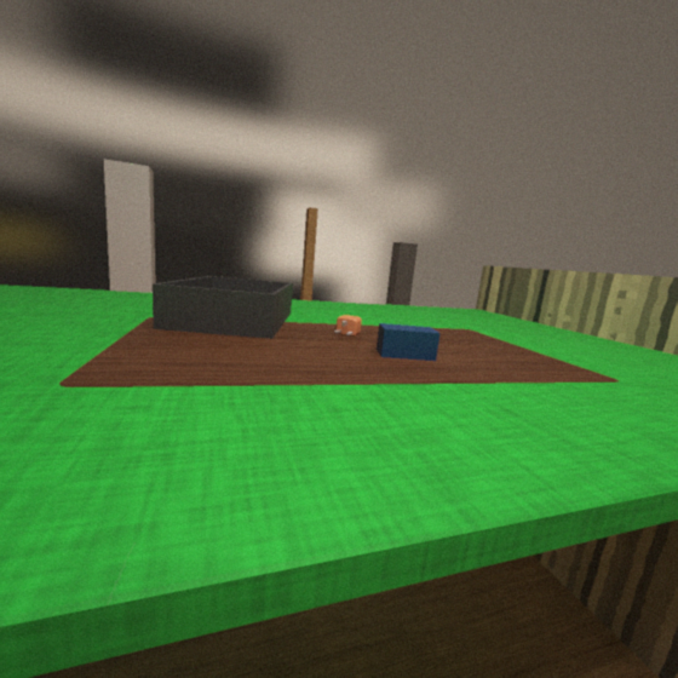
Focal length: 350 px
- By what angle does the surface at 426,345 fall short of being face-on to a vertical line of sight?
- 90°.
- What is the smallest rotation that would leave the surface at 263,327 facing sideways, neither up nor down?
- 0°.
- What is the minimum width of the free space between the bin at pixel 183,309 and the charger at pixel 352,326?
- 3.9 inches.
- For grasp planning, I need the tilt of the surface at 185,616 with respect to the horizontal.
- 90°.
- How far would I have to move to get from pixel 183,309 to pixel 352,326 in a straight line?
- 11.0 inches.
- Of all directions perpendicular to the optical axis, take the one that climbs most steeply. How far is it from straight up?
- 13°.
